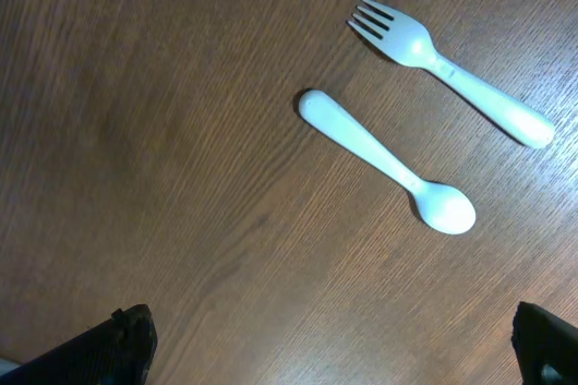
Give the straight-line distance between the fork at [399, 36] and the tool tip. That's about 186mm.
